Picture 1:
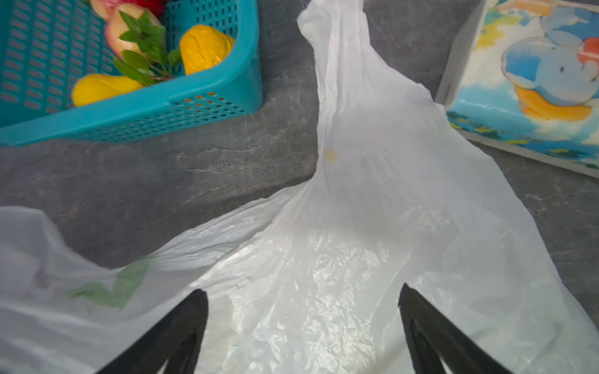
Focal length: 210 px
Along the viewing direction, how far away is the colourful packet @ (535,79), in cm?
13.1 centimetres

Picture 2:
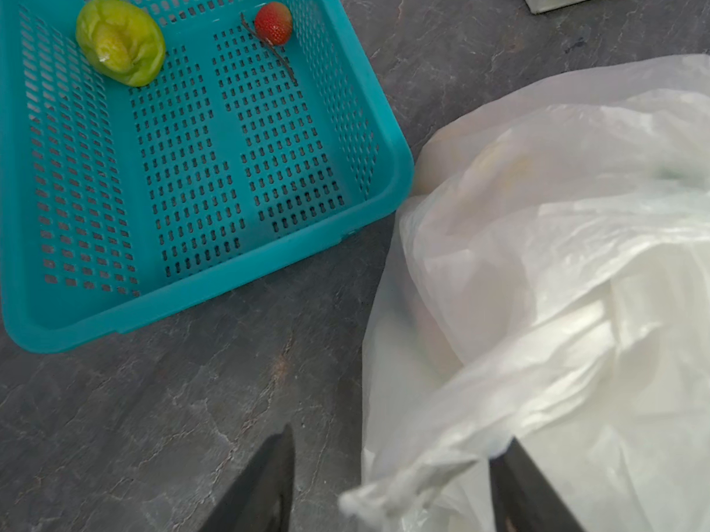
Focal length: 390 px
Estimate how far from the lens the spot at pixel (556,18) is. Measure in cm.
39.5 centimetres

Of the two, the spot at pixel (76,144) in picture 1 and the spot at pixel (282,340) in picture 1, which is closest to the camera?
The spot at pixel (282,340) in picture 1

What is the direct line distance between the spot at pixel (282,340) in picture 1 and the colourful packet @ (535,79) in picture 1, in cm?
25.7 centimetres

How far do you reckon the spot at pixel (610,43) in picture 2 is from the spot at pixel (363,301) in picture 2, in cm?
36.3 centimetres

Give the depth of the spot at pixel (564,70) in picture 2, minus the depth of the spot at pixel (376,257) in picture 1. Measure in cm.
19.7 centimetres

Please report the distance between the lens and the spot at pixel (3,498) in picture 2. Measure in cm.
33.2 centimetres

